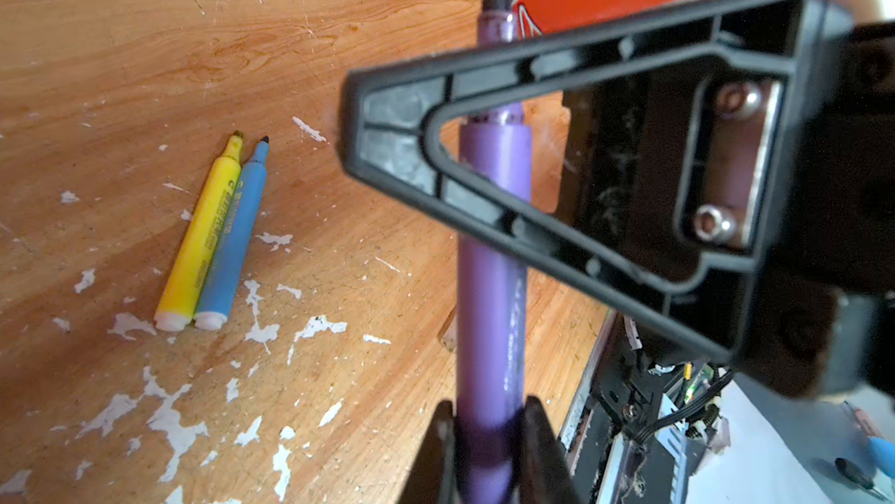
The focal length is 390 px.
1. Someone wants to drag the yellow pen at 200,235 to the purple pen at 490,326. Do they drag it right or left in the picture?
right
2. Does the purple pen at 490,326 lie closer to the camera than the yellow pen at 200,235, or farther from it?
closer
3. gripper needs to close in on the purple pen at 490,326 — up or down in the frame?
up
